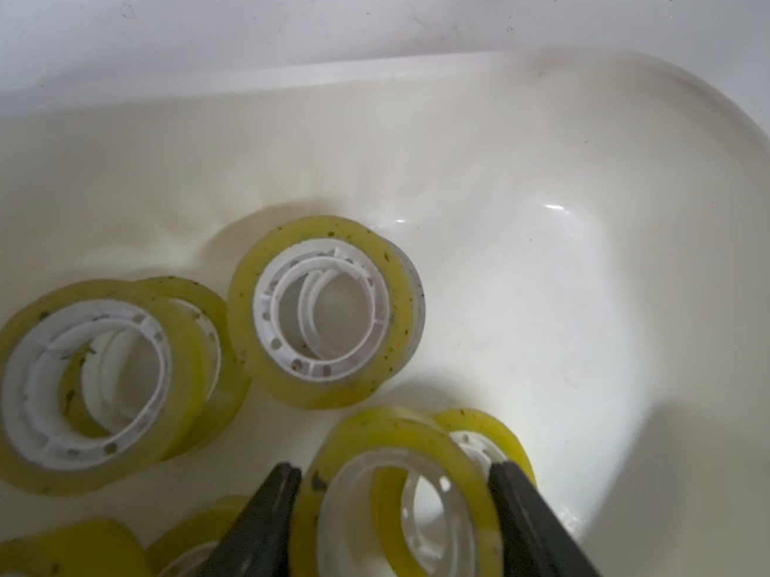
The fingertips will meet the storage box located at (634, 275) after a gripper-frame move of 97 millimeters right, 7 millimeters up and 78 millimeters forward.
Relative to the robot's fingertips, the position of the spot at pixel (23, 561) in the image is lower.
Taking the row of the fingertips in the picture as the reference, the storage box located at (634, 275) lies above it.
